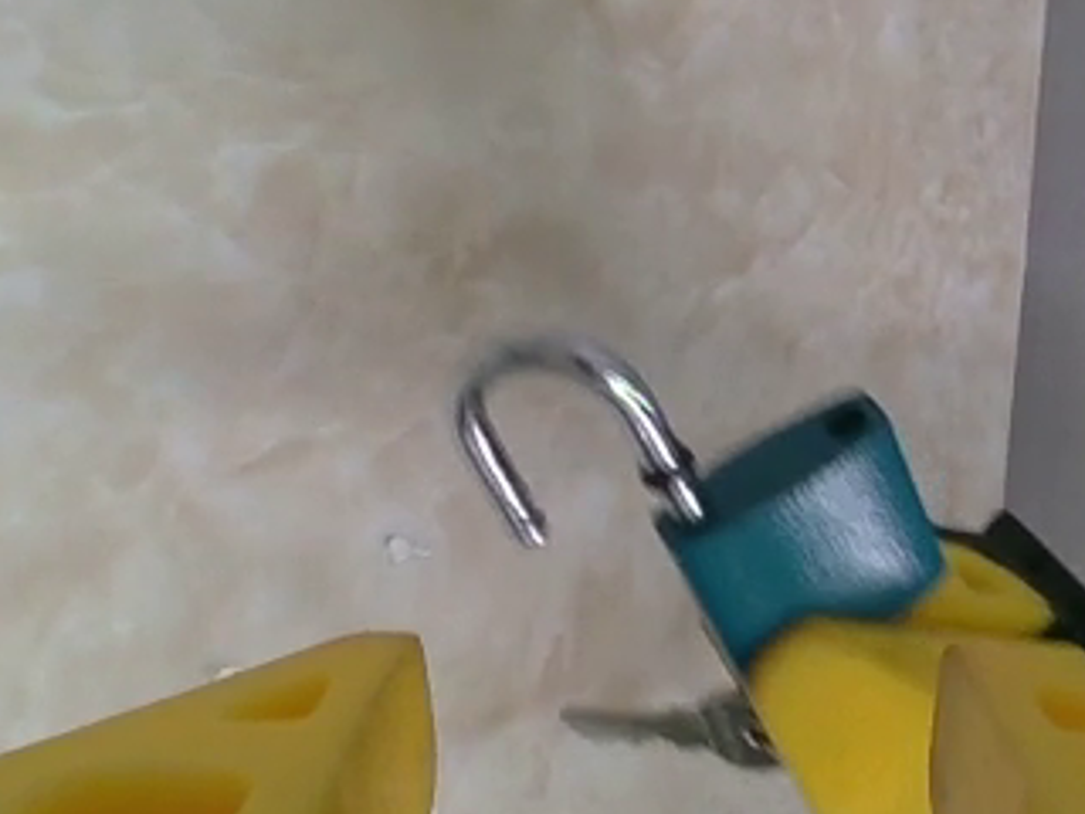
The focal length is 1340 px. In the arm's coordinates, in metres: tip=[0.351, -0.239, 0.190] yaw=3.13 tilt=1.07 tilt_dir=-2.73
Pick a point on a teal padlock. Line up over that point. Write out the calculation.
Teal padlock: pixel (805, 524)
Going straight down, the gripper lands: left of the image
Error right in the image ~ 0.090 m
Error up in the image ~ -0.017 m
Image right, in the arm's axes = (cos(yaw), sin(yaw)) = (cos(3.13), sin(3.13)) = (-1.000, 0.012)
Image up, in the arm's axes = (-sin(yaw), cos(yaw)) = (-0.012, -1.000)
Move = error right * image right + error up * image up = 0.090 * (-1.000, 0.012) + (-0.017) * (-0.012, -1.000) = (-0.090, 0.018) m
New position = tip + move = (0.351, -0.239) + (-0.090, 0.018) = (0.261, -0.221) m
Distance to move = sqrt((-0.090)**2 + 0.018**2) = 0.092 m
Lined up to begin with (within 0.02 m)? 0.092 >= 0.02, so no
